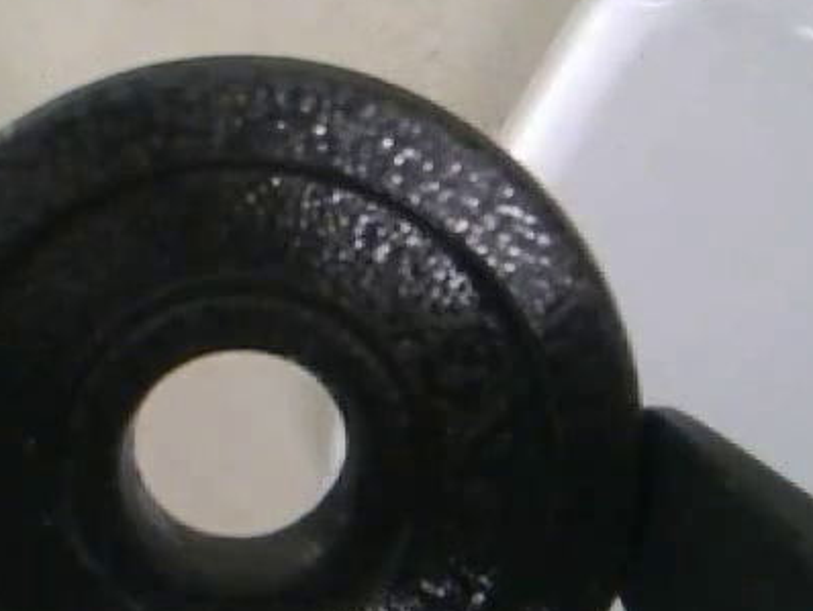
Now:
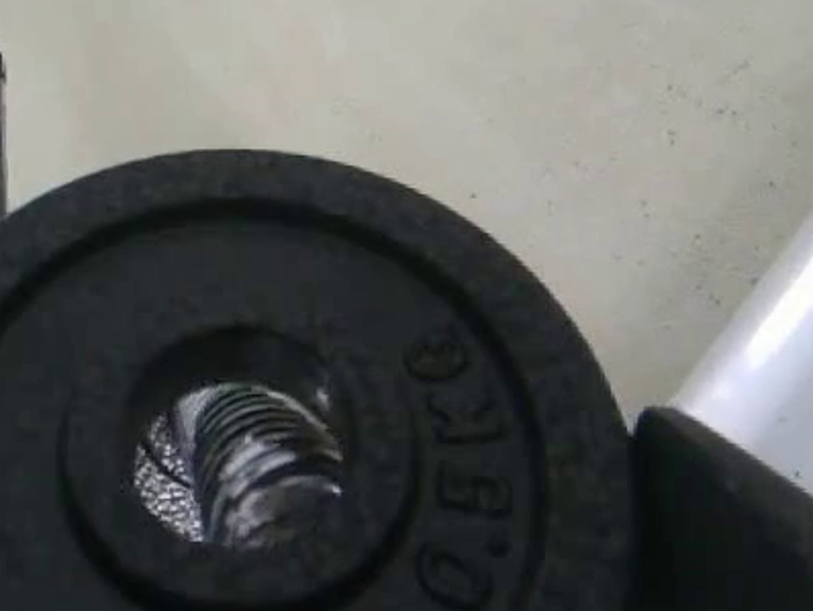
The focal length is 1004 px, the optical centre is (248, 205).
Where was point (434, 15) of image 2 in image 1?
[206, 18]
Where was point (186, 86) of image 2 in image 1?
[1, 91]
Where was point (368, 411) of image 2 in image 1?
moved
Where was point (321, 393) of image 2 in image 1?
moved
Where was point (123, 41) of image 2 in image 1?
out of view
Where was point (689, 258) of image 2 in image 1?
hidden
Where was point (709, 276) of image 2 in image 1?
hidden
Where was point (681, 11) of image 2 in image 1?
[391, 9]
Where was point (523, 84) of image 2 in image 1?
hidden
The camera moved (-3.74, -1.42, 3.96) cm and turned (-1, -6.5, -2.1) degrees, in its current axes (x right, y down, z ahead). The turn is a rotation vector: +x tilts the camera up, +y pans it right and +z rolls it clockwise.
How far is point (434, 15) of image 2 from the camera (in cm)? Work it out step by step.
Same point in image 1: (206, 18)
Lens distortion: small
Without the rotation = (206, 18) rotated by (1, 6.5, 2.1) degrees = (327, 0)
Disparity in x = 327 − 434 = -107 px
Pixels from centre = 327 − 248 = 79 px
Depth = (focal length × move right − pixels from centre × move ahead) / disparity = (1004 × (-3.74) − 79 × 3.96) / (-107) = (-3754.96 − 312.84) / (-107) = -4067.8 / (-107) = 38.0 cm
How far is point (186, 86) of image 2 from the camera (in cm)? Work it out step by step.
Same point in image 1: (1, 91)
Lens distortion: small
Without the rotation = (1, 91) rotated by (1, 6.5, 2.1) degrees = (123, 69)
Disparity in x = 123 − 186 = -63 px
Pixels from centre = 123 − 248 = -125 px
Depth = (focal length × move right − pixels from centre × move ahead) / disparity = (1004 × (-3.74) − (-125) × 3.96) / (-63) = (-3754.96 − (-495)) / (-63) = -3259.96 / (-63) = 51.7 cm
